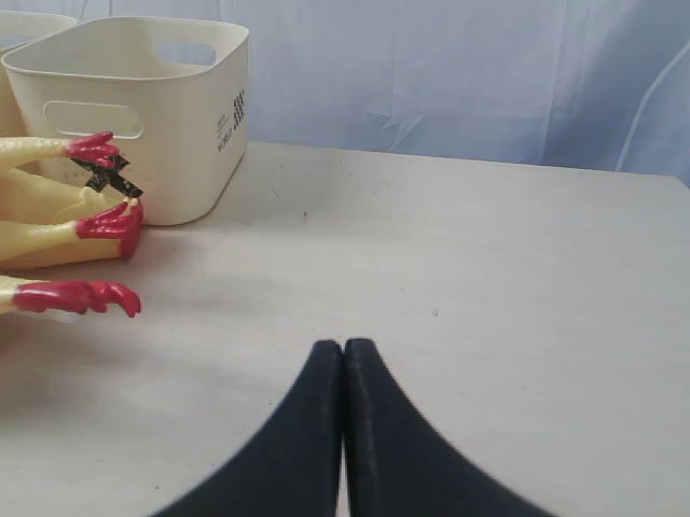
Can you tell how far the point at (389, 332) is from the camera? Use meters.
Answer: 0.393 m.
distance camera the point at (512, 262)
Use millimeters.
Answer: 479 mm.
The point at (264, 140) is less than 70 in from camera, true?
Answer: Yes.
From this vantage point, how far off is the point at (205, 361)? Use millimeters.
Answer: 359 mm.
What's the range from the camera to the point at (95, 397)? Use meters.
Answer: 0.330 m.
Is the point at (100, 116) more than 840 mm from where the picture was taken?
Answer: No.
